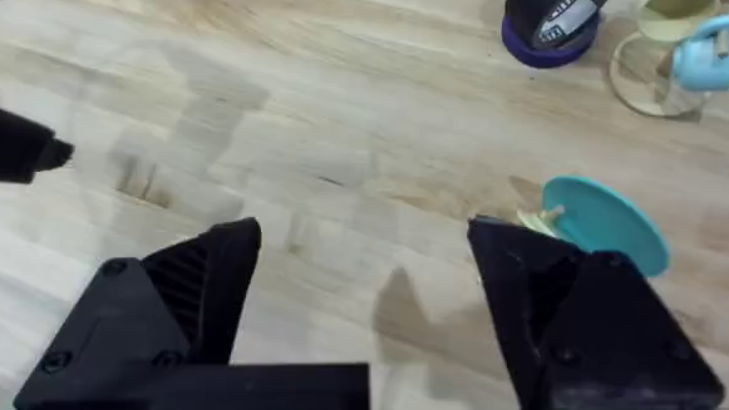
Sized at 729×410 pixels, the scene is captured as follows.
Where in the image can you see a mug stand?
(664, 49)

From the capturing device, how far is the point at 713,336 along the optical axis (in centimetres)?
42.1

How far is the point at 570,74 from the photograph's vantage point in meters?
0.496

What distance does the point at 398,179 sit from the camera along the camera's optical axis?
0.500 metres

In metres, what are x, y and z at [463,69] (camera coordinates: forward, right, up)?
(0.517, 0.112, 0.154)

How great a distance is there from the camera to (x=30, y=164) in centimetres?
28.5

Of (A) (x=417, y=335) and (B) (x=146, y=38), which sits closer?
(A) (x=417, y=335)

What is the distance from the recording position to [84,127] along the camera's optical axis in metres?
0.579

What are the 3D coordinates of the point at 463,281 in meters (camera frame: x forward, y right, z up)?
(0.466, 0.100, -0.077)

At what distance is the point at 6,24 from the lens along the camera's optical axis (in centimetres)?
64.0

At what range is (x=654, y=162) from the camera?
0.462 metres

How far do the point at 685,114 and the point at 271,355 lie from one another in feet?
1.615

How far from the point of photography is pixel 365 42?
0.544 metres

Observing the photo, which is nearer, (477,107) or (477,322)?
(477,322)

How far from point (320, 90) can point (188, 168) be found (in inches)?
7.15

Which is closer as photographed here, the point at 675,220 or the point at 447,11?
the point at 675,220

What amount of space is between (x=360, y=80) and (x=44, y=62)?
43.9cm

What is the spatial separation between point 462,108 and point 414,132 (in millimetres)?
59
